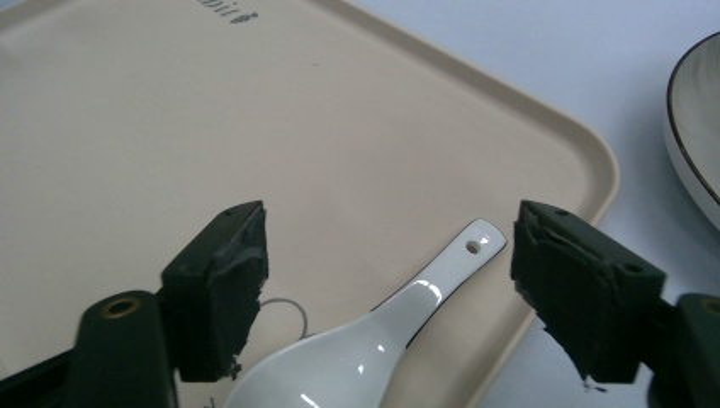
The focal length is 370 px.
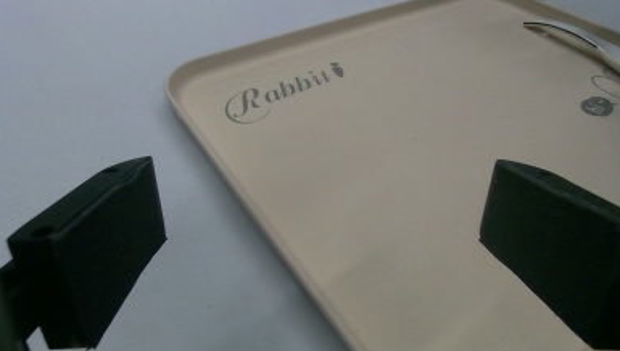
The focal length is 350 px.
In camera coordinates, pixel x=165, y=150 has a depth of 0.197 m.
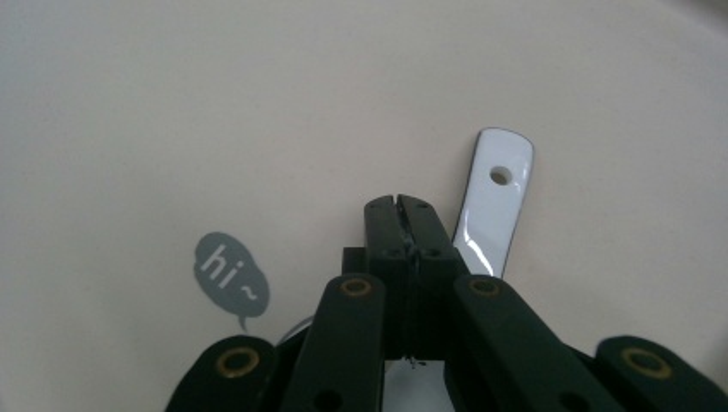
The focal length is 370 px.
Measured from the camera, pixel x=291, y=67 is 0.142 m away.
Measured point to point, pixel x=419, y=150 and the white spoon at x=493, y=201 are 0.029 m apart.
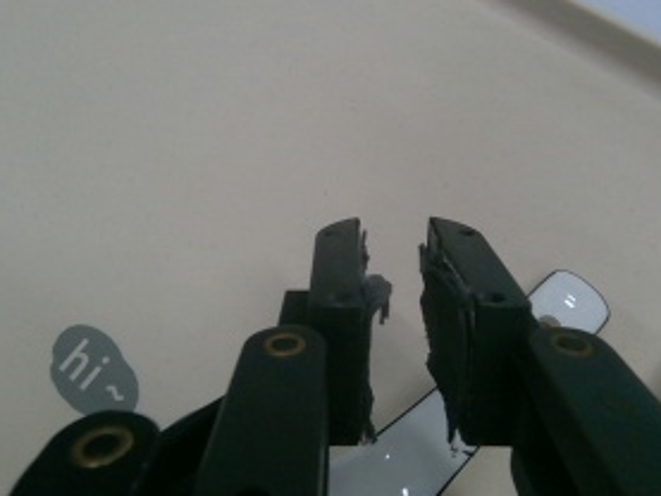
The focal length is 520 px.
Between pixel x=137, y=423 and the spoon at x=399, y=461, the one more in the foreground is pixel x=137, y=423.
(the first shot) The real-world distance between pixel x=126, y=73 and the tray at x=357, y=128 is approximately 0.160 m.
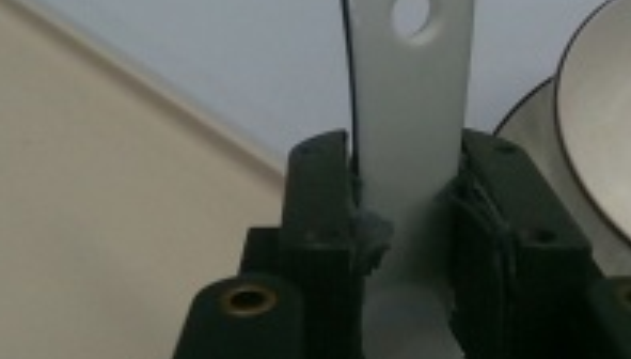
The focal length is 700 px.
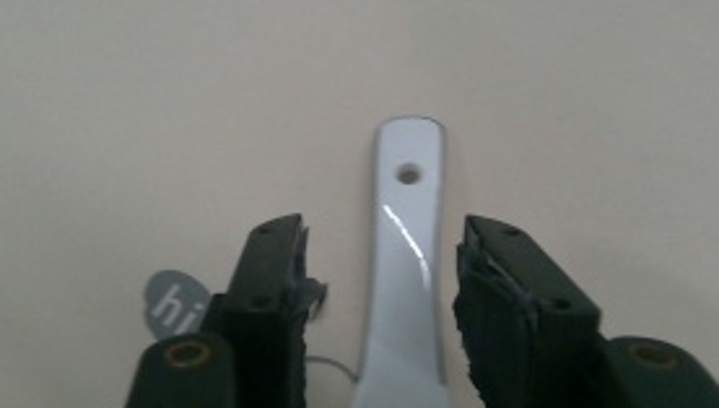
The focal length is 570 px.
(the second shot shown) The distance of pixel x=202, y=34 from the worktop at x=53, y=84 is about 0.118 m.
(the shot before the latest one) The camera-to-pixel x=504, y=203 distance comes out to 0.084 m.
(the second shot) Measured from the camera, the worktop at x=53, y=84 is 0.227 m away.
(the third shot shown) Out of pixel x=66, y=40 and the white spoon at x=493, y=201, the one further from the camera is pixel x=66, y=40.
